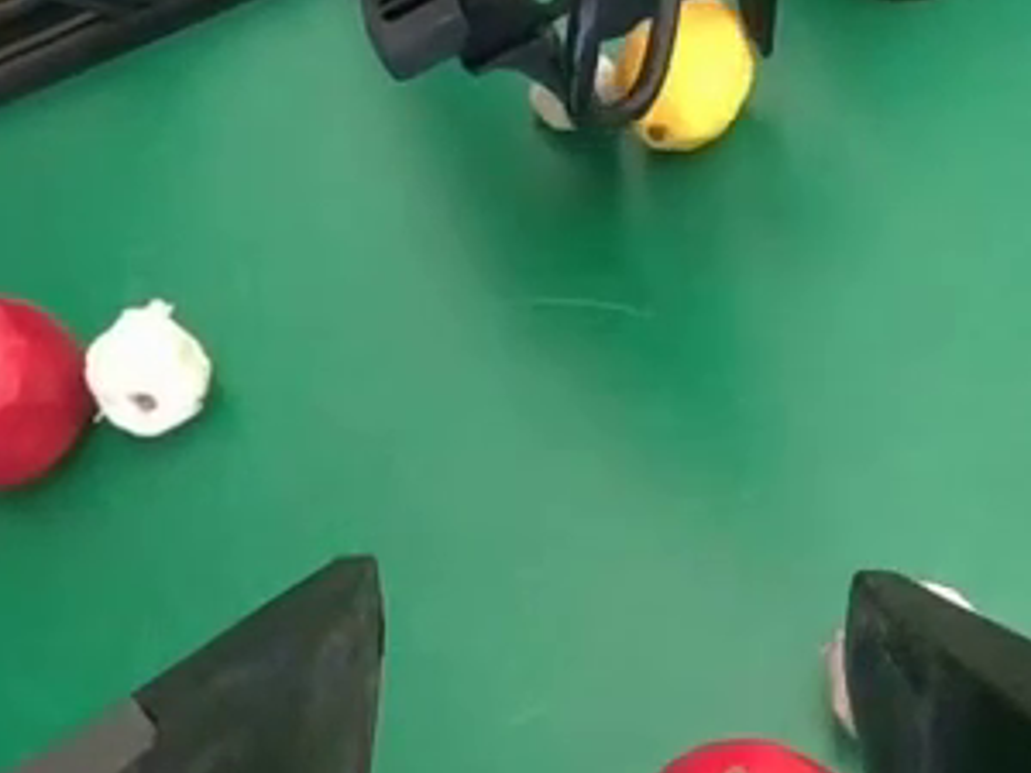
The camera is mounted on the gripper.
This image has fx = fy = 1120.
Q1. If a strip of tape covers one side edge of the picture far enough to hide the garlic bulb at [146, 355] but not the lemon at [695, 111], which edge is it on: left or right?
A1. left

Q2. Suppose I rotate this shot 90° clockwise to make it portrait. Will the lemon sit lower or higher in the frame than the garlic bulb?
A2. lower

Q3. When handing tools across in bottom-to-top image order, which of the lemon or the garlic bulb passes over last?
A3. the lemon

